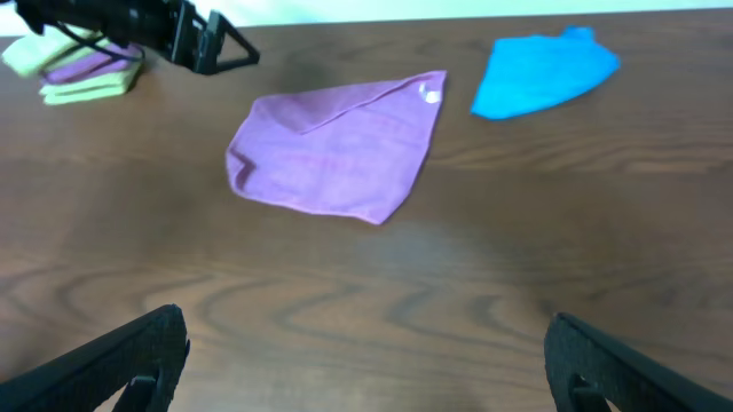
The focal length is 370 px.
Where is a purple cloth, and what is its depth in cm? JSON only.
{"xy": [326, 152], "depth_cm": 55.4}
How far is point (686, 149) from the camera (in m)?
0.492
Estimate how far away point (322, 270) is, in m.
0.465
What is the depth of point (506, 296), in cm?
42.2
